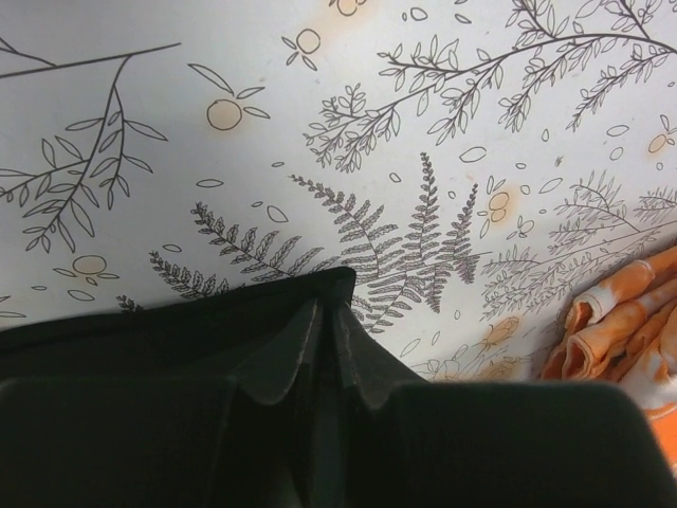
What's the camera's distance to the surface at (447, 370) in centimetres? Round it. 21
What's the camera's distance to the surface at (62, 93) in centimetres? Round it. 9
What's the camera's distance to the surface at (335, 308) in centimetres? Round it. 13
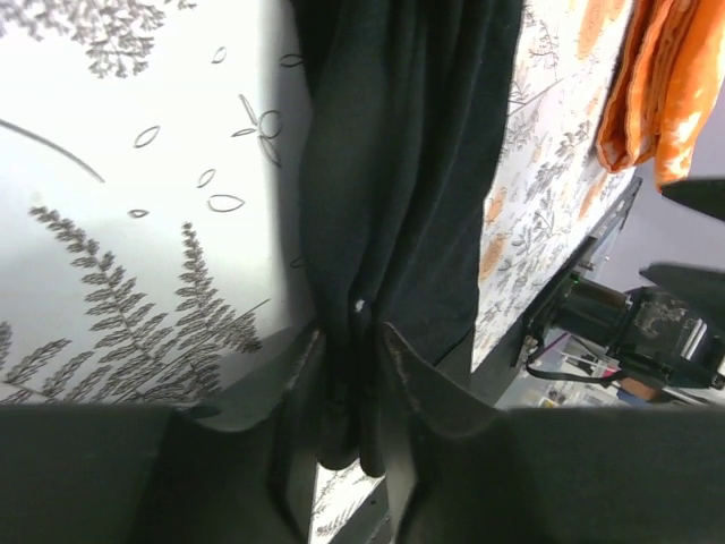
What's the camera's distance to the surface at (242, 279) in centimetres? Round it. 12
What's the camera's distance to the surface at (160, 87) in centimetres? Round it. 8
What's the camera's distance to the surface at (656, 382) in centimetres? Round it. 40
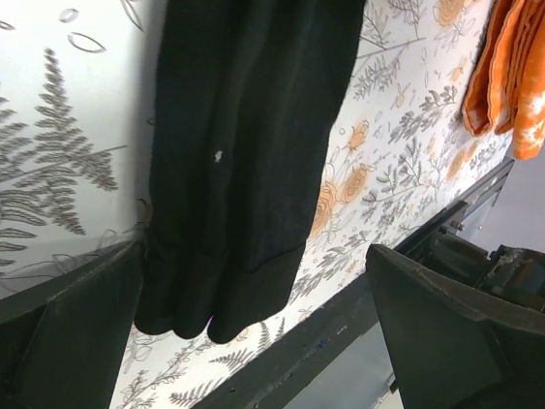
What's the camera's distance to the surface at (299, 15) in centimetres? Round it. 13
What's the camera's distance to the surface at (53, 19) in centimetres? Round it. 10
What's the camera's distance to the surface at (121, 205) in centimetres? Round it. 14
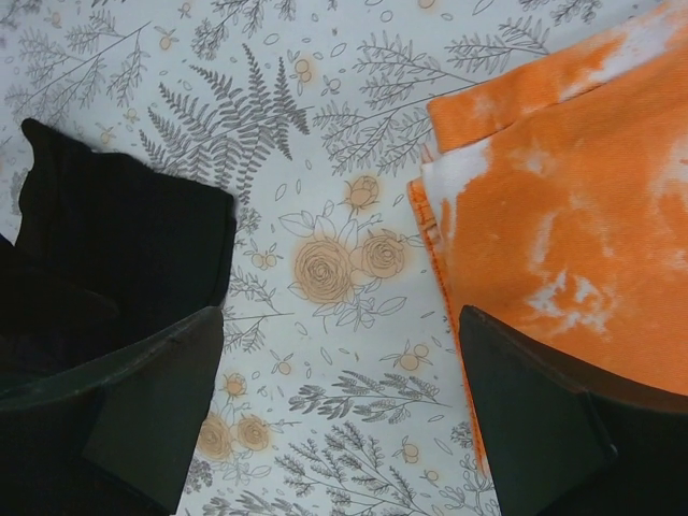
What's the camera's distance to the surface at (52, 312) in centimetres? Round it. 30
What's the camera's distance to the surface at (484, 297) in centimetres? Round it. 19
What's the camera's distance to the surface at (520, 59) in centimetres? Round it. 21
